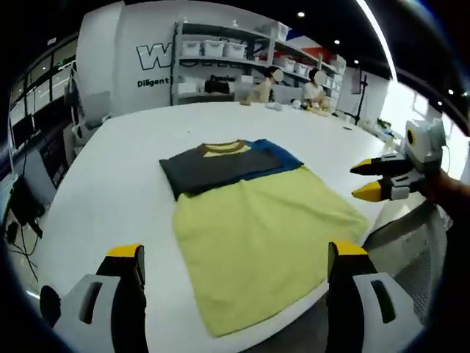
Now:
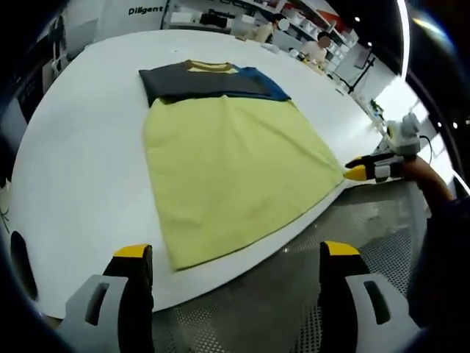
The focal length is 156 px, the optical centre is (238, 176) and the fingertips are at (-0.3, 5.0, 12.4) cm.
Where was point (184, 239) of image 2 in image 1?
[220, 315]
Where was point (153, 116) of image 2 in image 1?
[180, 211]
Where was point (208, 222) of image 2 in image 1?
[240, 300]
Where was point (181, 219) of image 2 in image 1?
[215, 301]
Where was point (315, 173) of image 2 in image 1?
[335, 234]
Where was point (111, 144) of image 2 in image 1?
[146, 237]
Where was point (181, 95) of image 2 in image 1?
[203, 187]
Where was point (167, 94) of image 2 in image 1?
[189, 188]
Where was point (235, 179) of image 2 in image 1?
[260, 261]
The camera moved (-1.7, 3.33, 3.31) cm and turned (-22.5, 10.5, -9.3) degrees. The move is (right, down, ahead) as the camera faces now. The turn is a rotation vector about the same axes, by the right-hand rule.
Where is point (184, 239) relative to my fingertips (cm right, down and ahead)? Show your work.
Match in image 1: (220, 315)
Lens distortion: too large to triangulate
Estimated depth ≈ 13.8 cm
Right of the camera ≈ -5.3 cm
Down from the camera ≈ 6.2 cm
Offset = (right, down, depth) - fingertips = (-5.3, 6.2, 13.8) - (-0.3, 5.0, 12.4) = (-5.0, 1.2, 1.4) cm
Is that point where the fingertips would close? no
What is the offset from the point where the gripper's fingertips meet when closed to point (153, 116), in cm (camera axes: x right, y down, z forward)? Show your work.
Match in image 1: (180, 211)
Lens distortion: too large to triangulate
Estimated depth ≈ 19.5 cm
Right of the camera ≈ -12.7 cm
Down from the camera ≈ -8.9 cm
Offset = (right, down, depth) - fingertips = (-12.7, -8.9, 19.5) - (-0.3, 5.0, 12.4) = (-12.4, -13.9, 7.1) cm
Is that point where the fingertips would close? no
